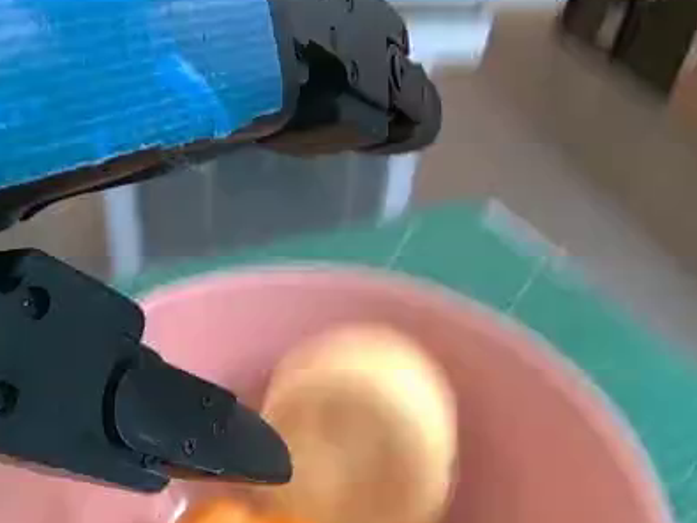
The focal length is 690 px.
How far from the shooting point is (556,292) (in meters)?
0.467

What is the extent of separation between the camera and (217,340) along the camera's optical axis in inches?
10.66

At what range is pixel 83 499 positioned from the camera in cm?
21.8

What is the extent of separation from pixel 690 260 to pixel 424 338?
1.985 m

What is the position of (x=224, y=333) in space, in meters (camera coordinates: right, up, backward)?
(-0.049, -0.029, -0.272)

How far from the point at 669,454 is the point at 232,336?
231 millimetres

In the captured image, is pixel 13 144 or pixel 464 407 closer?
pixel 13 144

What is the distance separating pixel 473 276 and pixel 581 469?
0.248m

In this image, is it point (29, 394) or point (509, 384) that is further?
point (509, 384)

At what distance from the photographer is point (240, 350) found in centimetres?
27.6

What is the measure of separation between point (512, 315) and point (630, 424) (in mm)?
99

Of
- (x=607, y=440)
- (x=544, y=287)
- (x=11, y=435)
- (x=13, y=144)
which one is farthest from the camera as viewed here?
(x=544, y=287)

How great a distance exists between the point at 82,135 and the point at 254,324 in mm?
219

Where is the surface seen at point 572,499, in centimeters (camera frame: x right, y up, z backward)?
(7.4, -7.8, -22.7)

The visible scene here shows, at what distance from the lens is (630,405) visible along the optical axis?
0.378 meters

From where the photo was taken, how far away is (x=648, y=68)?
2911mm

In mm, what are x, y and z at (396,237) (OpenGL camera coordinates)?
(33, 16, -502)

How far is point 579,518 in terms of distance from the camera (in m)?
0.222

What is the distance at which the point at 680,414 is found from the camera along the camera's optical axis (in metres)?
0.377

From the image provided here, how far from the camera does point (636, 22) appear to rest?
2.955 m

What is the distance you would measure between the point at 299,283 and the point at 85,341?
0.620 feet

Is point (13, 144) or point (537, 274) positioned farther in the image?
point (537, 274)

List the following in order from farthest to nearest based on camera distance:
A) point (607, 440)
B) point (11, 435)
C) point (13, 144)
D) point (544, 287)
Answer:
point (544, 287), point (607, 440), point (11, 435), point (13, 144)
